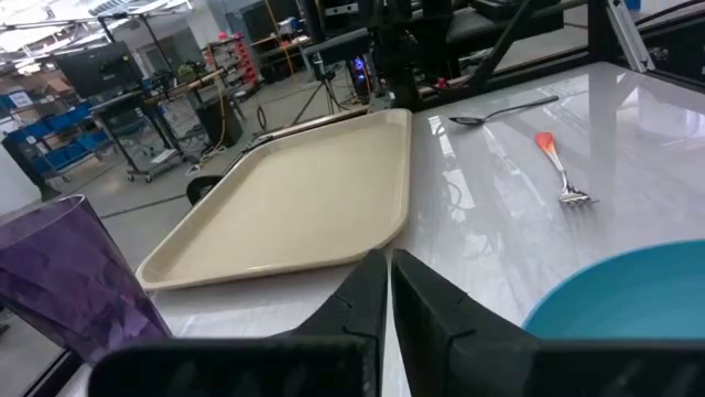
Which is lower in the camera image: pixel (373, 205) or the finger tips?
the finger tips
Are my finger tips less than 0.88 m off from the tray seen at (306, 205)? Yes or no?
yes
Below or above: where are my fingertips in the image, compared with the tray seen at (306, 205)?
below
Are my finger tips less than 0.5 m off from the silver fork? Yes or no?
yes
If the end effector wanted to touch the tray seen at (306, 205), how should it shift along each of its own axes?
0.080 m left; 0.121 m down; 0.374 m forward
